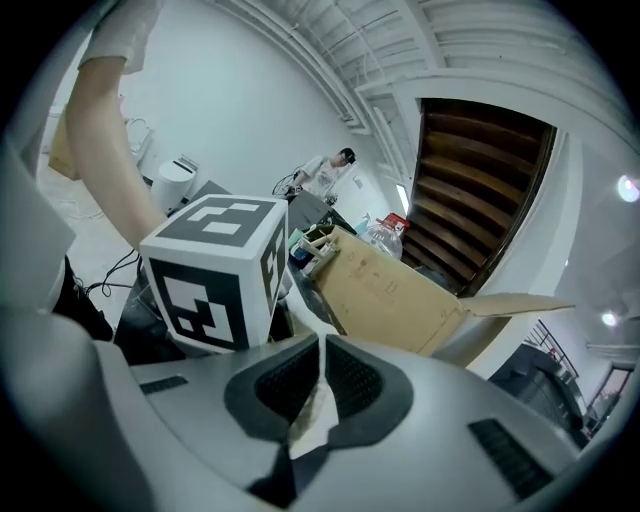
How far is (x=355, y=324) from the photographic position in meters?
0.426

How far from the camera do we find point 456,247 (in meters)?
1.463

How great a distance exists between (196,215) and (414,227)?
8.250ft

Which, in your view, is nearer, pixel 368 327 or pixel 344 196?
pixel 368 327

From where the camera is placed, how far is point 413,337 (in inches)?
11.84

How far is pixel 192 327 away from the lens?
6.1cm

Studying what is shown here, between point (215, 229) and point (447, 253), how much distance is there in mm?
2354

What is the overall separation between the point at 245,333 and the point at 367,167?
10.828 feet

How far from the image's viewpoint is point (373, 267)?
433 millimetres

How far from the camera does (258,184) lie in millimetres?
1997

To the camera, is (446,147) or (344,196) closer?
(446,147)

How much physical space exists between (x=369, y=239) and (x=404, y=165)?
2.298 meters

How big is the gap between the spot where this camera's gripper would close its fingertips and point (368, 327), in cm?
34.5

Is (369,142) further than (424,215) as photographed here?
Yes

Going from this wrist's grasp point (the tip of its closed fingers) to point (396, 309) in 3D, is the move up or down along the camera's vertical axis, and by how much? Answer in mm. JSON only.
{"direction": "down", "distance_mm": 75}

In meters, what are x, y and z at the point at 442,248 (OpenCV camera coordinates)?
(1.626, -0.146, 1.739)

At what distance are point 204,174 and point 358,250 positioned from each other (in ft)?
7.494

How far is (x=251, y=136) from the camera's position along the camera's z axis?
5.179 feet

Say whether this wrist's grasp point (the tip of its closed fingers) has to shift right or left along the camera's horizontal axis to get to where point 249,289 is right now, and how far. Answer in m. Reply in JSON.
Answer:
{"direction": "left", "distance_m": 0.021}

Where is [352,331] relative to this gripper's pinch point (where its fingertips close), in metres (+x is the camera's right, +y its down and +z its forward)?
(0.096, 0.165, 0.319)

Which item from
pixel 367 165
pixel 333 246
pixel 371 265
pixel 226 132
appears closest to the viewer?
pixel 371 265

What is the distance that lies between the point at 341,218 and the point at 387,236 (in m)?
0.384

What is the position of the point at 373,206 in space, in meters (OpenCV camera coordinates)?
(1.166, -1.218, 3.284)

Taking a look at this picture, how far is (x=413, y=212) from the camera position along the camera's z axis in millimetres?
1952

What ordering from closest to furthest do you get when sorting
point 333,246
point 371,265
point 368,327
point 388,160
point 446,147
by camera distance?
point 368,327, point 371,265, point 333,246, point 446,147, point 388,160

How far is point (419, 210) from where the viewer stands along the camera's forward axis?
184.4 centimetres

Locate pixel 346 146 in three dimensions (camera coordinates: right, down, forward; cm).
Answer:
(40.5, -194.3, 223.0)
